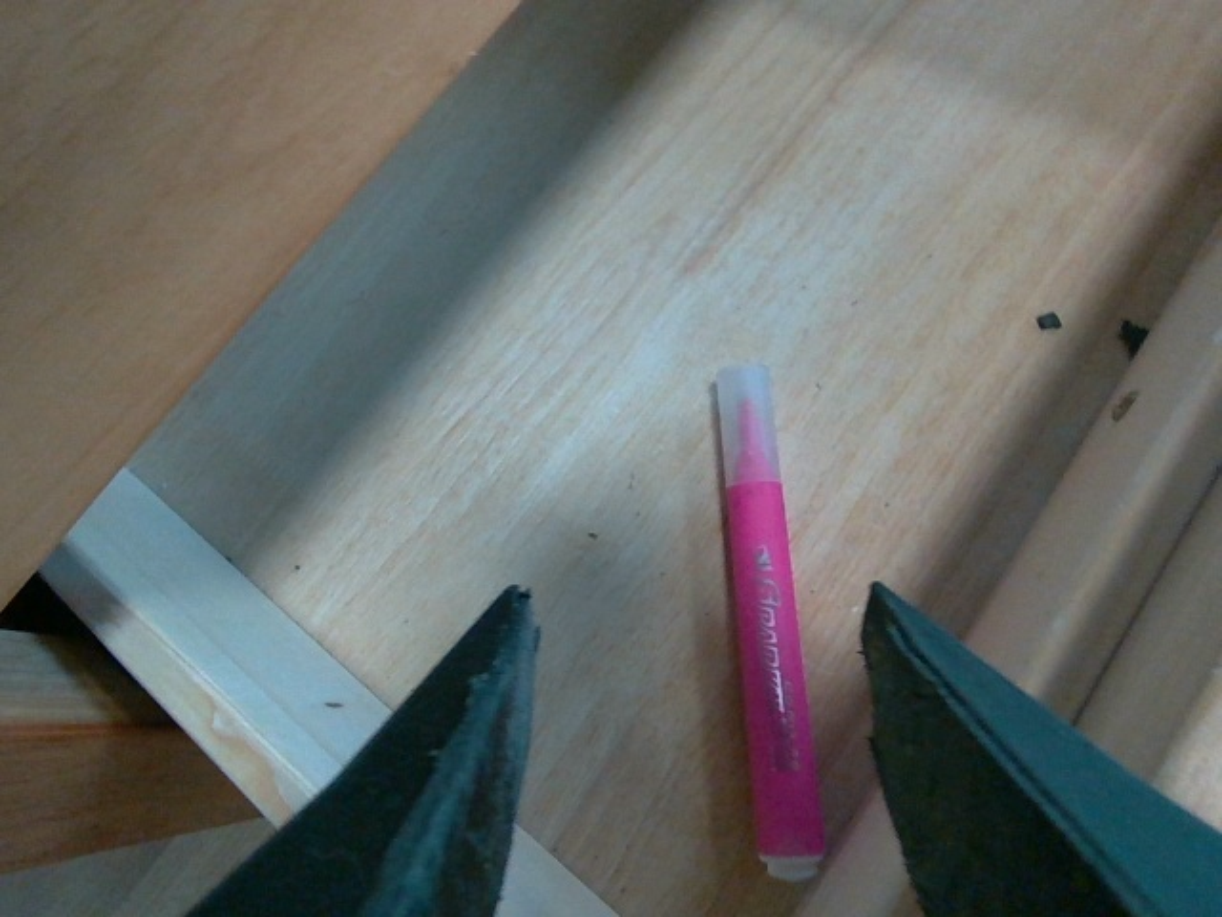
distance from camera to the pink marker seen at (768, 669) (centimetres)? around 20 cm
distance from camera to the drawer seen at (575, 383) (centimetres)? around 24 cm
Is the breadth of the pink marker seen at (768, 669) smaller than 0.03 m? yep
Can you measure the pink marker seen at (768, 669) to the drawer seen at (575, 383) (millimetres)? around 107 mm
